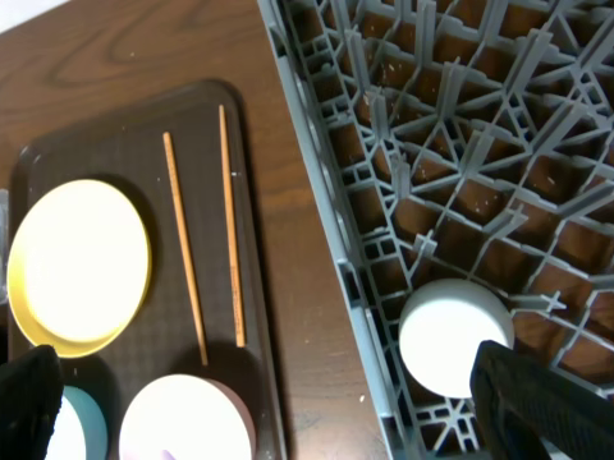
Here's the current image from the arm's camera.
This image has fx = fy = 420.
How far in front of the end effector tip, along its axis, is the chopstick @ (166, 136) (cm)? 36.8
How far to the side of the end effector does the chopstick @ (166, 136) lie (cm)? 9.9 to the left
